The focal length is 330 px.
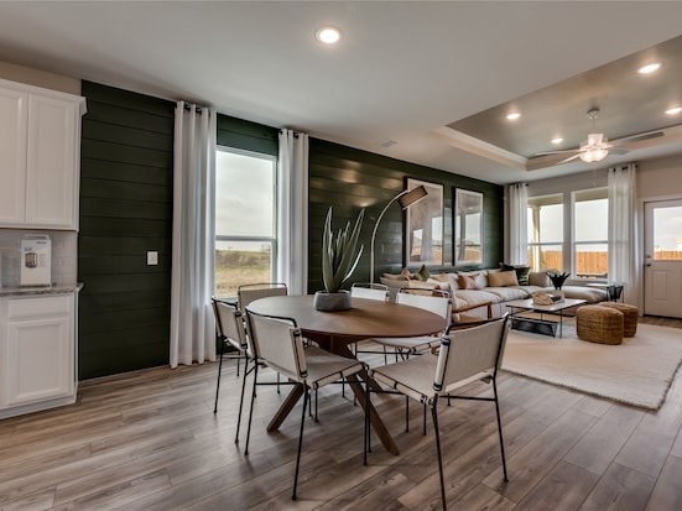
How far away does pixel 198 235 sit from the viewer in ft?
11.2

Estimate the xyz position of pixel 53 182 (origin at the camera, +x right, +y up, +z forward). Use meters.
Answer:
(-2.14, 0.55, 2.57)

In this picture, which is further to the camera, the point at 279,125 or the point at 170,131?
the point at 279,125

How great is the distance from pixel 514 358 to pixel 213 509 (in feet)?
10.1

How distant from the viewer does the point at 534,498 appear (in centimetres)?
153

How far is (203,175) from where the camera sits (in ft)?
11.3

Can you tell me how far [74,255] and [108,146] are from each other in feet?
3.27

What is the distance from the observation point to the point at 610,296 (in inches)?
215

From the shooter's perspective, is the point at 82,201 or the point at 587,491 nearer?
the point at 587,491

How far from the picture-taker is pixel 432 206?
585 centimetres

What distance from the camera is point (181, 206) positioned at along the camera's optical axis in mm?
3311

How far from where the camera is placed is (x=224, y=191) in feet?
12.3

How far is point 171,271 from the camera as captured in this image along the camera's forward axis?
131 inches

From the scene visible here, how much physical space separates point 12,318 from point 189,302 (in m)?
1.27

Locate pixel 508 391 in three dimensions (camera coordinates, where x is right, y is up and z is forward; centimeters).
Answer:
(138, -112, 270)

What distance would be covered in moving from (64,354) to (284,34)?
108 inches

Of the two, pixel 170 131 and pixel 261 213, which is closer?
pixel 170 131

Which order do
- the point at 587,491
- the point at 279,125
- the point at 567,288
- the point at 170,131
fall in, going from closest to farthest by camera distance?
the point at 587,491
the point at 170,131
the point at 279,125
the point at 567,288

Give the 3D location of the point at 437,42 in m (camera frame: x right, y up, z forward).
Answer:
(0.69, 1.51, 2.35)

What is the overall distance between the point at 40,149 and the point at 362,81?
253 cm

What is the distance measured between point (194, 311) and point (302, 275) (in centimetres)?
126

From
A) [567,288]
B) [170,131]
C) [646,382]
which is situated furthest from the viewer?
[567,288]

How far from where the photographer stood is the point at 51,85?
2.85 meters
